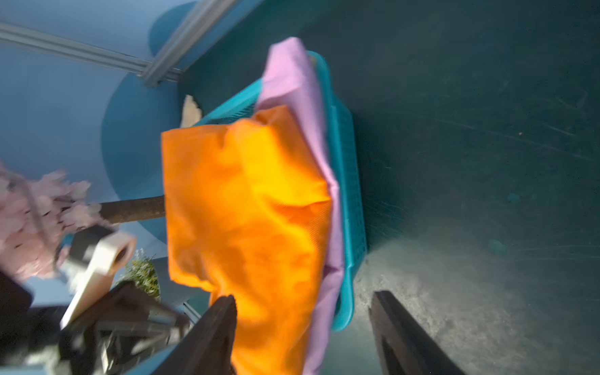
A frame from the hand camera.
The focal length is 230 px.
deeper object, the spot at pixel 32,229 vs the spot at pixel 501,335:
The spot at pixel 32,229.
the spot at pixel 462,313 vs the spot at pixel 559,131 nearer:
The spot at pixel 559,131.
camera-to-spot at pixel 494,343 distance:
9 inches.
the spot at pixel 150,55 z-depth:
25 inches.
camera range to the spot at pixel 467,117:
9 inches.
the spot at pixel 150,55 to the spot at pixel 32,229 straight line:
19 inches.
